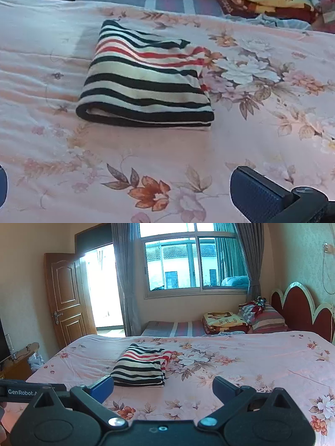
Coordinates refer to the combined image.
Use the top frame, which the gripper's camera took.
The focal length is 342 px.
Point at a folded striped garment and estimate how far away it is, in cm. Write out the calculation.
Location: (147, 82)
Opposite edges: (89, 67), (210, 101)
Apparent size = √((210 − 89)² + (101 − 67)²) = 126 px
Real size ≈ 22.2 cm
Distance = focal length × real size ÷ apparent size = 342 × 22.2 ÷ 126 = 60.3 cm
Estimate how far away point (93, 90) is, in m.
0.571
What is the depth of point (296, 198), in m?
0.092
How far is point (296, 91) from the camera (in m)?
0.655
